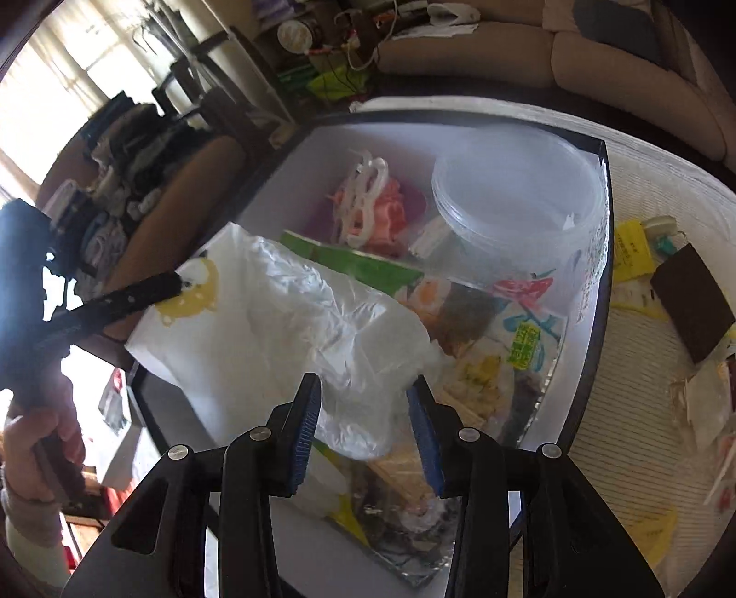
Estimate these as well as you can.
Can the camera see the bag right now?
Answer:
Yes.
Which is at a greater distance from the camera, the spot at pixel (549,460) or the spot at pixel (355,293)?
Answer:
The spot at pixel (355,293).
